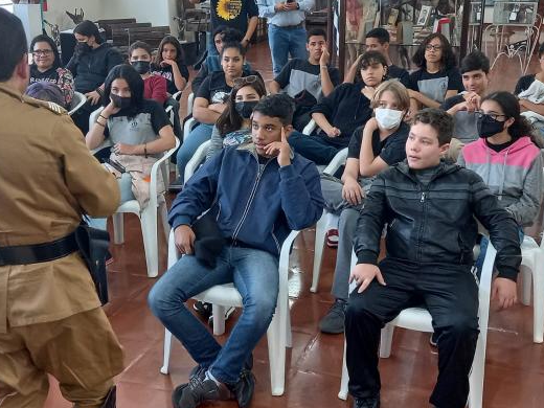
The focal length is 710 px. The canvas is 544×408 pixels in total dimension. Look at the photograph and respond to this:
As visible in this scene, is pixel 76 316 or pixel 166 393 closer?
pixel 76 316

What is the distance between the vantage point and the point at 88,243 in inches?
73.0

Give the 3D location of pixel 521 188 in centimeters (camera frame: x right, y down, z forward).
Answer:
(107, -7, 309)

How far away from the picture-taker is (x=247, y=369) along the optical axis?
9.01 feet

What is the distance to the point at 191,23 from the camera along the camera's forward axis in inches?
468

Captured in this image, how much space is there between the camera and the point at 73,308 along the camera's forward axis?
1765mm

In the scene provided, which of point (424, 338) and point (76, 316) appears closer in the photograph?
point (76, 316)

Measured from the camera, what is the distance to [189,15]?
464 inches

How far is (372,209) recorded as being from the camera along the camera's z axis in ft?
8.61

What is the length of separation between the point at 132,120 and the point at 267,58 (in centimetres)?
820

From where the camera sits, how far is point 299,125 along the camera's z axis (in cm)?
446

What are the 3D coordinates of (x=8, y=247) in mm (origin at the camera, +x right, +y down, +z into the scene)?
(-636, 105, 1714)

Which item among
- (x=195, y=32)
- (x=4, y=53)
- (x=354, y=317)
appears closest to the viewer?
(x=4, y=53)

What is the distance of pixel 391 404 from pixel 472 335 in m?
0.48

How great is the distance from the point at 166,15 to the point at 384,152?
9.16 meters

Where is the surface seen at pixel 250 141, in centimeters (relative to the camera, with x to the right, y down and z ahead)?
(-9, -26, 301)

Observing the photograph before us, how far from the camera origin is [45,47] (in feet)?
15.0

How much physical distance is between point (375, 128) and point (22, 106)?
206 centimetres

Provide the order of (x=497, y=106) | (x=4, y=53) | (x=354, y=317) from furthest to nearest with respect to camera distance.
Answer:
(x=497, y=106)
(x=354, y=317)
(x=4, y=53)

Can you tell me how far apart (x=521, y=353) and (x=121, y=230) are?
2306 mm

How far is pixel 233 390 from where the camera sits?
2.69 meters

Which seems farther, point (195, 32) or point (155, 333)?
point (195, 32)

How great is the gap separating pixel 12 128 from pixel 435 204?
1.51 m
